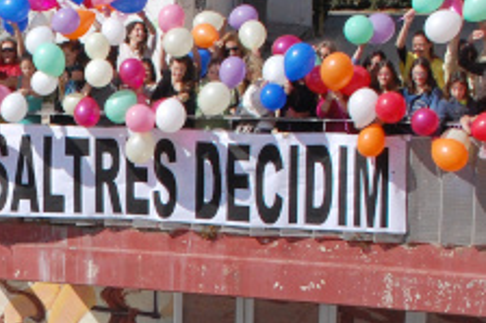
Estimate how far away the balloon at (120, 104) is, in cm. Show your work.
Edges: (131, 90), (111, 122)
Real size ≈ 30.2 cm
Size in pixels = sqrt((131 - 111)^2 + (122 - 90)^2) = 38 px
Focal length ≈ 1360 px
Depth = focal length * real size / size in pixels = 1360 * 30.2 / 38 = 1080.8 cm
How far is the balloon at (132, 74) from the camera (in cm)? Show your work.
Edges: (132, 57), (132, 89)
Real size ≈ 25.0 cm
Size in pixels = 89 - 57 = 32 px
Depth = focal length * real size / size in pixels = 1360 * 25.0 / 32 = 1062.5 cm
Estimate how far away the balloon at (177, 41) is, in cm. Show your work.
Edges: (177, 27), (177, 58)
Real size ≈ 24.6 cm
Size in pixels = 58 - 27 = 31 px
Depth = focal length * real size / size in pixels = 1360 * 24.6 / 31 = 1079.2 cm
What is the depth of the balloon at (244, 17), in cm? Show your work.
Edges: (228, 23), (255, 8)
Real size ≈ 26.3 cm
Size in pixels = sqrt((255 - 228)^2 + (23 - 8)^2) = 31 px
Depth = focal length * real size / size in pixels = 1360 * 26.3 / 31 = 1153.8 cm
